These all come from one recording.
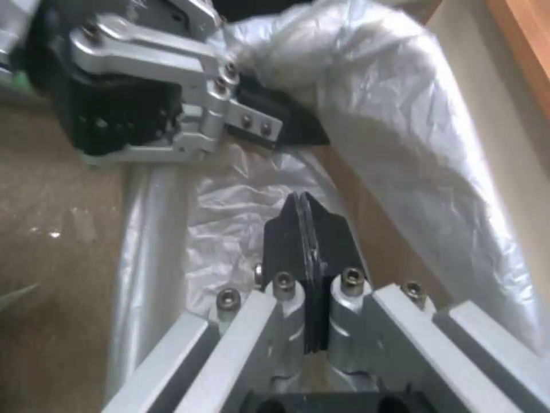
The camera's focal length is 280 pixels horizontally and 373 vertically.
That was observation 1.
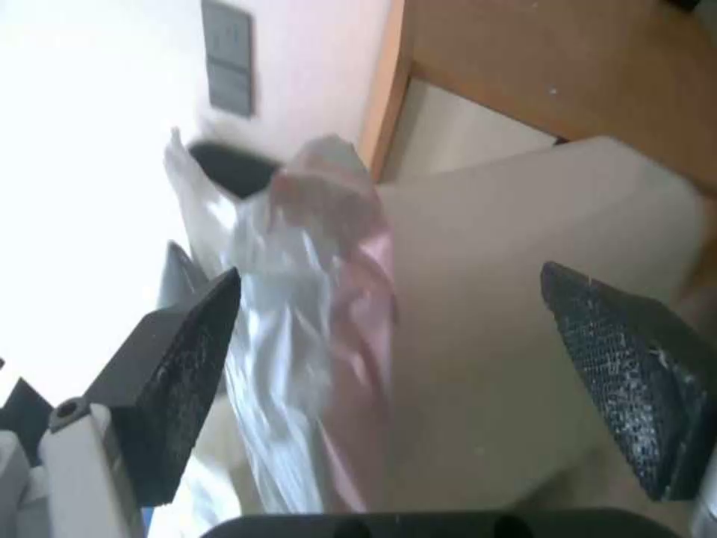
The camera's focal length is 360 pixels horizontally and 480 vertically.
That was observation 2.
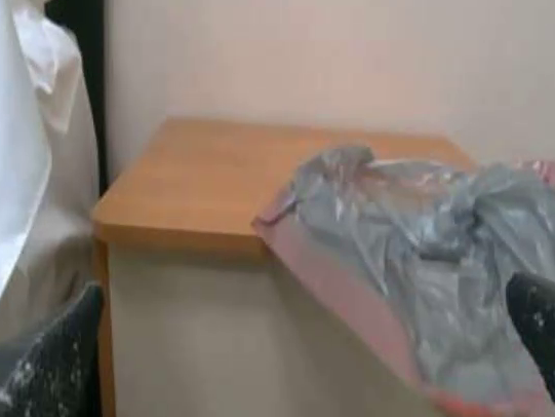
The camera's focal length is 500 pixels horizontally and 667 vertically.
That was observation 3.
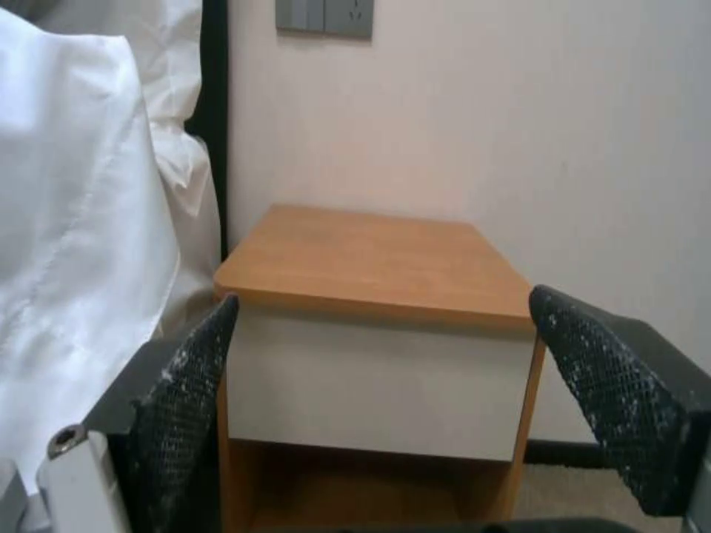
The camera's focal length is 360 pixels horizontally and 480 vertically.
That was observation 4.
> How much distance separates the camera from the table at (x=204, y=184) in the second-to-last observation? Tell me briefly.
It's about 49.1 centimeters away.
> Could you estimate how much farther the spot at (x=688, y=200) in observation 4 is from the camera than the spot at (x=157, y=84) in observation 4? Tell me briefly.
Around 24.1 centimeters deeper.
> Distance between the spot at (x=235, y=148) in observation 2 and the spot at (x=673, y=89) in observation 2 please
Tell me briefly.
Just about 78.5 centimeters.
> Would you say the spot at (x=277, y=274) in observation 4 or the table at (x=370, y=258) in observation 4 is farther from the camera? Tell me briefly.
The more distant is the table at (x=370, y=258) in observation 4.
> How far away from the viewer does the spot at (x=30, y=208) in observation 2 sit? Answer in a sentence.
The camera is 105.0 centimeters from the spot at (x=30, y=208) in observation 2.
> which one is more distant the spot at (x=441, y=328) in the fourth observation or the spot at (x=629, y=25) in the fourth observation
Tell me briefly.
The spot at (x=629, y=25) in the fourth observation, by depth.
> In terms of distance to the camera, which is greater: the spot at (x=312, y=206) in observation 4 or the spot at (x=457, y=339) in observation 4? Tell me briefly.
The spot at (x=312, y=206) in observation 4 is further.
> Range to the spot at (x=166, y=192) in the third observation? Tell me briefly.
I'd say 46.4 centimeters.
